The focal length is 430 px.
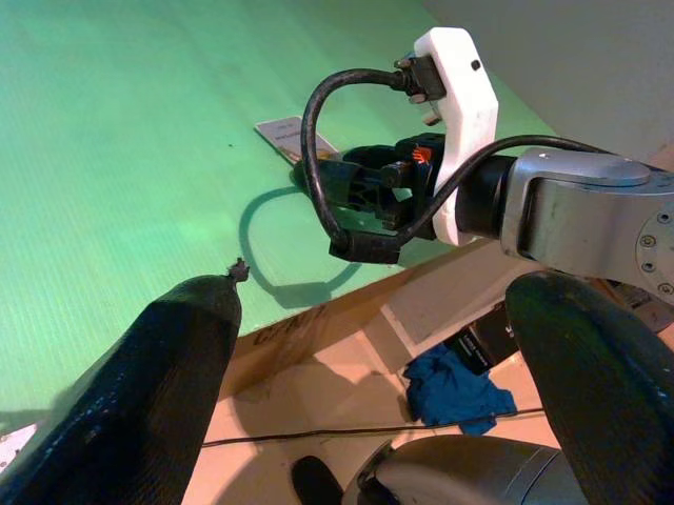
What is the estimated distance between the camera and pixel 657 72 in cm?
46.4

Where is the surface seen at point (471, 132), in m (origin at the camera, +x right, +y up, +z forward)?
(0.067, 0.062, 0.219)

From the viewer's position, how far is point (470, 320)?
871 millimetres

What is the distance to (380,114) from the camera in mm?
393

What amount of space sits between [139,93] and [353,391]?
722 mm

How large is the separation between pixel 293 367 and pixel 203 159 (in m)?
0.656

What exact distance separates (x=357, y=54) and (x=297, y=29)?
2.55 inches

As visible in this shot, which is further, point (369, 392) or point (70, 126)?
point (369, 392)

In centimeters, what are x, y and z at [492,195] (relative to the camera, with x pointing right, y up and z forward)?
(8.0, 3.1, 22.5)

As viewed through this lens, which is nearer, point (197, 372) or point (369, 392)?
point (197, 372)

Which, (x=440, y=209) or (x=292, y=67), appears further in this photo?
(x=292, y=67)

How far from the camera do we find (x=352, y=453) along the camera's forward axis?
83.0 cm

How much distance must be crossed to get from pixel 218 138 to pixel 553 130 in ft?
1.489

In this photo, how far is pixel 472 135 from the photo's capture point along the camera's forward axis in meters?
0.220

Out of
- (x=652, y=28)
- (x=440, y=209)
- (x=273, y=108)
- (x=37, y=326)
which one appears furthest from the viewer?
(x=652, y=28)

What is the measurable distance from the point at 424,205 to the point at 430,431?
0.770 meters

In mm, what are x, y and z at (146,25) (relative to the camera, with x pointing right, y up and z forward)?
(-153, 181, 339)

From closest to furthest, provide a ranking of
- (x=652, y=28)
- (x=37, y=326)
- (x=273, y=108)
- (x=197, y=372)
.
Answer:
(x=197, y=372), (x=37, y=326), (x=273, y=108), (x=652, y=28)

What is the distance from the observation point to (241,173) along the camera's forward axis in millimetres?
283

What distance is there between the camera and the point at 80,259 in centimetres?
21.2

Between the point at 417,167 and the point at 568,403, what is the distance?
0.573ft

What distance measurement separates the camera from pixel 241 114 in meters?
0.319

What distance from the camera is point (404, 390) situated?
90.6 cm
